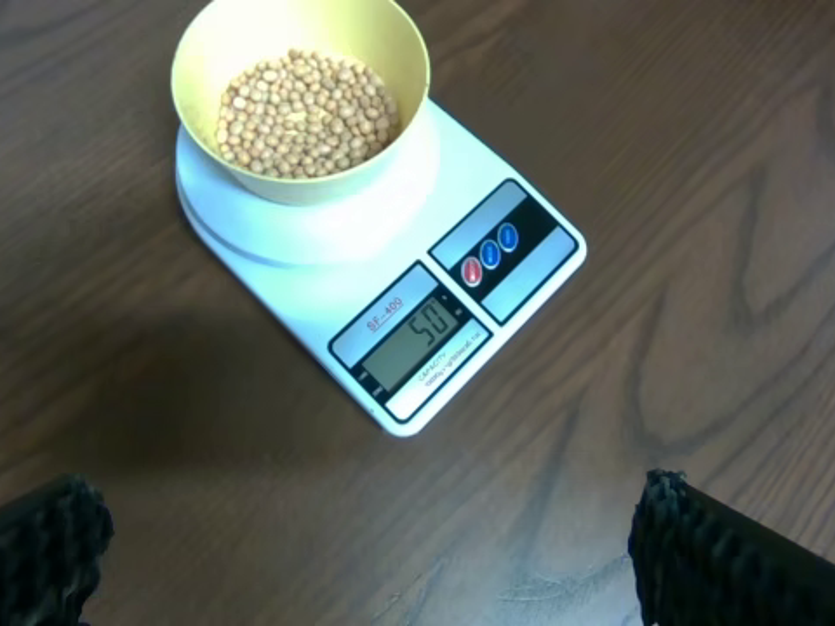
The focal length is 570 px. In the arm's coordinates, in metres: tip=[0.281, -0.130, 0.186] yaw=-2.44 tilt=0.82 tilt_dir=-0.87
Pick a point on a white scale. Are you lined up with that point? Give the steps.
White scale: pixel (402, 275)
Spot straight below the gripper: (368, 524)
Gap right in the picture ≈ 0.015 m
Gap up in the picture ≈ 0.121 m
Picture right, in the arm's axes = (cos(yaw), sin(yaw)) = (cos(-2.44), sin(-2.44)) = (-0.764, -0.645)
Picture up, in the arm's axes = (-sin(yaw), cos(yaw)) = (0.645, -0.764)
Move = gap right × picture right + gap up × picture up = 0.015 × (-0.764, -0.645) + 0.121 × (0.645, -0.764) = (0.067, -0.102) m
Target = tip + move = (0.281, -0.130) + (0.067, -0.102) = (0.348, -0.232) m
Length of the move = √(0.067² + (-0.102)²) = 0.122 m
Lined up (within 0.02 m)? 0.122 ≥ 0.02, so no
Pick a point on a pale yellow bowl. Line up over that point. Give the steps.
Pale yellow bowl: pixel (244, 32)
Spot straight below the gripper: (368, 524)
Gap right in the picture ≈ -0.067 m
Gap up in the picture ≈ 0.235 m
Picture right, in the arm's axes = (cos(yaw), sin(yaw)) = (cos(-2.44), sin(-2.44)) = (-0.764, -0.645)
Picture up, in the arm's axes = (-sin(yaw), cos(yaw)) = (0.645, -0.764)
Move = gap right × picture right + gap up × picture up = -0.067 × (-0.764, -0.645) + 0.235 × (0.645, -0.764) = (0.203, -0.136) m
Target = tip + move = (0.281, -0.130) + (0.203, -0.136) = (0.484, -0.266) m
Length of the move = √(0.203² + (-0.136)²) = 0.244 m
Lined up before moving (within 0.02 m)? 0.244 ≥ 0.02, so no
